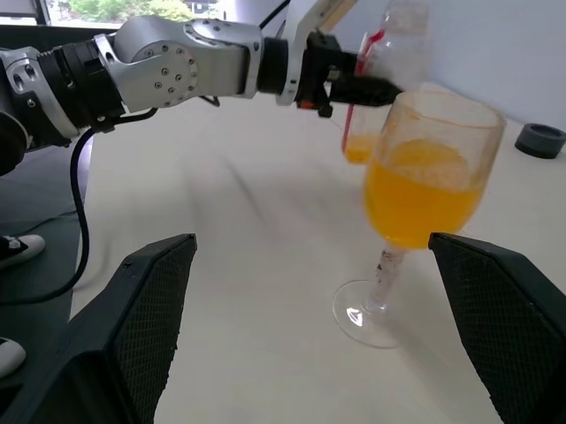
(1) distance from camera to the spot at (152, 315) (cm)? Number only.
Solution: 7.1
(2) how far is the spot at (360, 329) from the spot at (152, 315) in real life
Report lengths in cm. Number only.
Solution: 22.2
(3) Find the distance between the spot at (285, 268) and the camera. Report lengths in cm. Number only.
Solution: 30.8
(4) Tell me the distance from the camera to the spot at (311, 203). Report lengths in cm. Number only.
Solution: 39.1
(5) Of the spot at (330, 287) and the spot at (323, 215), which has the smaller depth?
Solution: spot at (330, 287)
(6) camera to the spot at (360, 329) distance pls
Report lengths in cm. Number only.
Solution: 26.3
